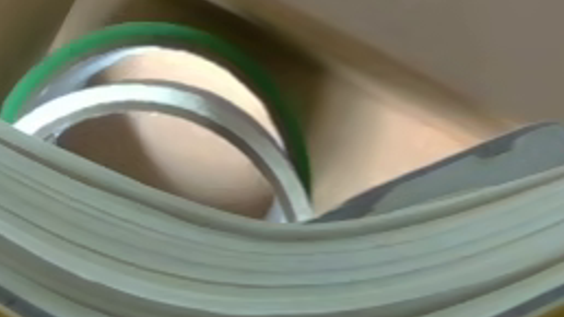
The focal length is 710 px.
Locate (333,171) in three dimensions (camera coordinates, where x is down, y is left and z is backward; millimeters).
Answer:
(4, -18, -246)

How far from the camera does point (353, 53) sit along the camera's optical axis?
15.2 centimetres

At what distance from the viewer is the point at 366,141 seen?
9.67 inches

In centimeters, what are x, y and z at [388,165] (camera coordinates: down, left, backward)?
(0.2, -3.7, -24.7)

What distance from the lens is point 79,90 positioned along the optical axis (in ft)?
0.56

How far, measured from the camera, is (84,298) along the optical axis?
0.07m

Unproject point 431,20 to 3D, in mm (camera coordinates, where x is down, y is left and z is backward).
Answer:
(-31, -33, -156)

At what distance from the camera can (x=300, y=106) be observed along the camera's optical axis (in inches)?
9.57

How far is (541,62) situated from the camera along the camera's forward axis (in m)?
0.16

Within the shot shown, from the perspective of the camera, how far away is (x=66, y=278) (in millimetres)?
68

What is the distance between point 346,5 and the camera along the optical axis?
151 mm

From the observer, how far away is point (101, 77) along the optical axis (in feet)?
0.58
